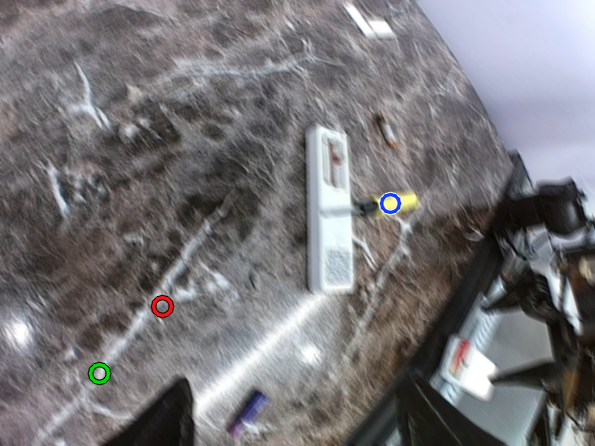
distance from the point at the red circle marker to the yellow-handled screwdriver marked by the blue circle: 22.4 centimeters
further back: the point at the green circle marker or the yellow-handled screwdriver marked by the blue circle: the yellow-handled screwdriver marked by the blue circle
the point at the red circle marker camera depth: 20.8 centimeters
